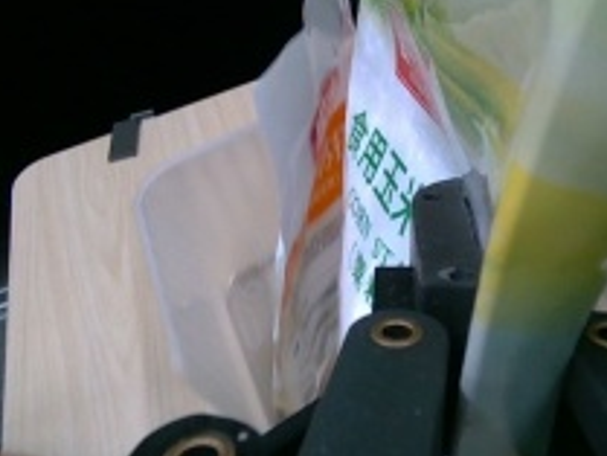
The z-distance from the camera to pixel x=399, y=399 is 0.062 m.
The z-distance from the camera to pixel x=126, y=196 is 0.472 m.
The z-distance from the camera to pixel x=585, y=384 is 0.062 m.
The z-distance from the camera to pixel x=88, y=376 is 0.380 m.
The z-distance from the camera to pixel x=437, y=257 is 0.084 m.
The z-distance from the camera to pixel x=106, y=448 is 0.349 m.
